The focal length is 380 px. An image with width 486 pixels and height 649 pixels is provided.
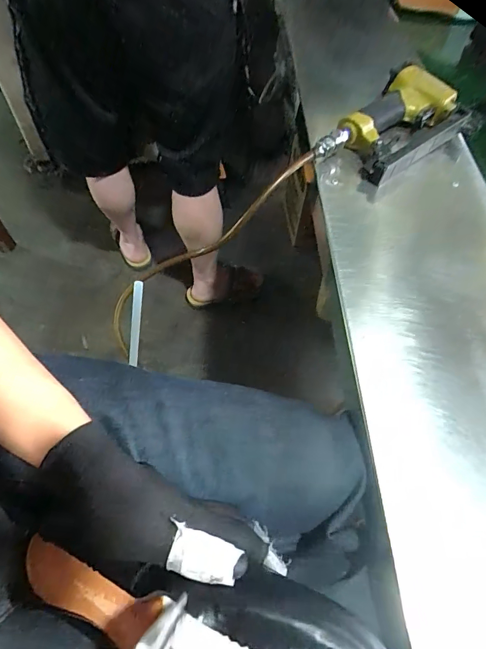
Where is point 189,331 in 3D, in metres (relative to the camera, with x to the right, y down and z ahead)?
(-0.177, 0.022, 1.276)

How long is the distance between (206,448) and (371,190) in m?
0.385

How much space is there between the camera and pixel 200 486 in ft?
1.039

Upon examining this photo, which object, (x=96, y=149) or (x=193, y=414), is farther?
(x=96, y=149)

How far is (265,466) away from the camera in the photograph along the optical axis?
1.061ft

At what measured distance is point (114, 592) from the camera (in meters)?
0.261

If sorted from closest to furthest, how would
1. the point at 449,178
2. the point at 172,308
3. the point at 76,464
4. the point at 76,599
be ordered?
1. the point at 76,464
2. the point at 76,599
3. the point at 449,178
4. the point at 172,308

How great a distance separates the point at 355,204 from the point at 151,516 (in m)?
0.438

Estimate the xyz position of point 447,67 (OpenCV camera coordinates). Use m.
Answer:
(0.544, -0.683, 1.024)

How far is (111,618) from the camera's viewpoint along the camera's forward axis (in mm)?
261

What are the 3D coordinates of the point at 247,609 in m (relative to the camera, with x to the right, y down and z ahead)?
(0.002, 0.161, 0.217)

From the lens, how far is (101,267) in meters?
1.289

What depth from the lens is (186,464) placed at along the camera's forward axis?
32.1 centimetres

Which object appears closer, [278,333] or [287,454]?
[287,454]

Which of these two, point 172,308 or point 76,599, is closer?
point 76,599

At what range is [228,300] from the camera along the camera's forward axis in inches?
50.41

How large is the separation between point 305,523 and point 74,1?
679mm

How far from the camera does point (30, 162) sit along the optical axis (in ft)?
4.576

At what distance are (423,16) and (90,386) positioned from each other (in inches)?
43.02

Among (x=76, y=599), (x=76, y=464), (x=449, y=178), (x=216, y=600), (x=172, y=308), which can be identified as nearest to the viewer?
(x=216, y=600)

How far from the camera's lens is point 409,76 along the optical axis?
57.0cm

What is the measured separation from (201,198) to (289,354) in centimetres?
60.9

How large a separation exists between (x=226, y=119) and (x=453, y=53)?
0.614 metres
